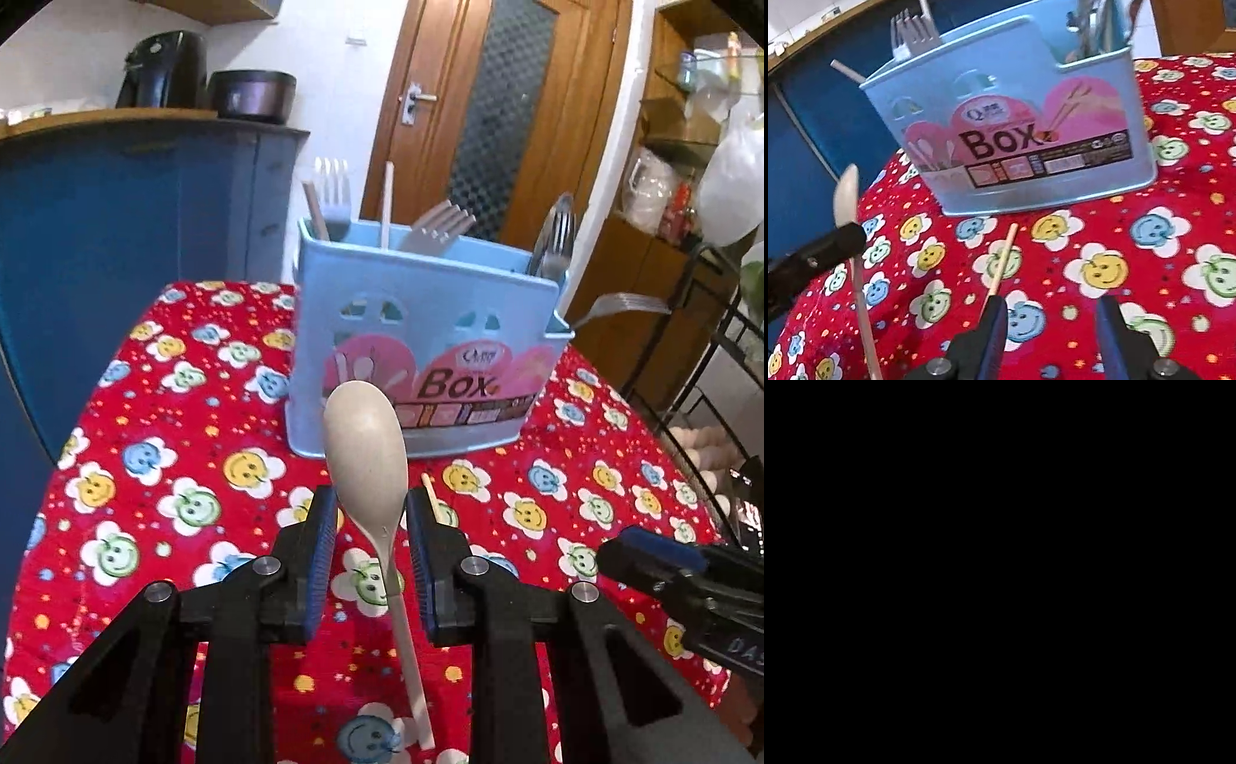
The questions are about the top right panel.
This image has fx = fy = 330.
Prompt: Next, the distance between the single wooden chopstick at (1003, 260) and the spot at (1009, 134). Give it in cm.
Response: 8.6 centimeters.

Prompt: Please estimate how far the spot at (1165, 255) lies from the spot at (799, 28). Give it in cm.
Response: 126.5 centimeters.

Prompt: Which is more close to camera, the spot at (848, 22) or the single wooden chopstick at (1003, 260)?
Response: The single wooden chopstick at (1003, 260).

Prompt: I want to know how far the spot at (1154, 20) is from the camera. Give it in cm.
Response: 116.0 centimeters.

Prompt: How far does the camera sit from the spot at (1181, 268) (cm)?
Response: 16.6 centimeters.

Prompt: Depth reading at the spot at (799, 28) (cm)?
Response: 91.3 centimeters.

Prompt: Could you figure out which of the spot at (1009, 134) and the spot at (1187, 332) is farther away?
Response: The spot at (1009, 134).

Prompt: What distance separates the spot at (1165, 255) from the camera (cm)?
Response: 17.8 centimeters.

